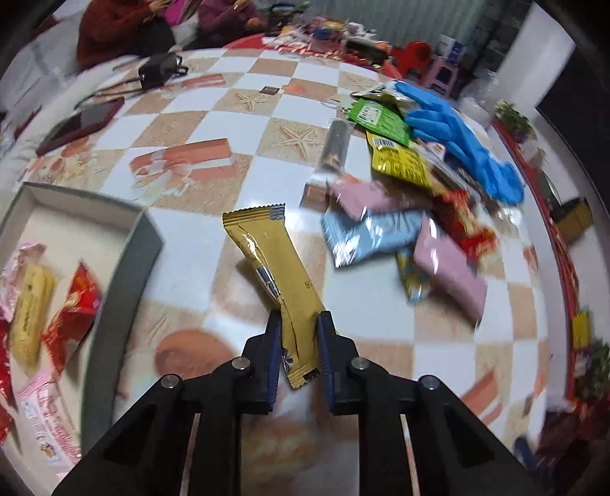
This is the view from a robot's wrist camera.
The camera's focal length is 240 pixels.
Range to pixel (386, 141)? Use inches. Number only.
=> 8.0
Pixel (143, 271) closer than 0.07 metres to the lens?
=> Nope
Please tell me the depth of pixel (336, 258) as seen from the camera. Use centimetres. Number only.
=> 14.2
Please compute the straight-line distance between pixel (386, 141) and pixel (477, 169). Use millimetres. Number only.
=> 116
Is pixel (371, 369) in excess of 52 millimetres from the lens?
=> Yep
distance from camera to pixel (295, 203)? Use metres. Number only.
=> 0.159
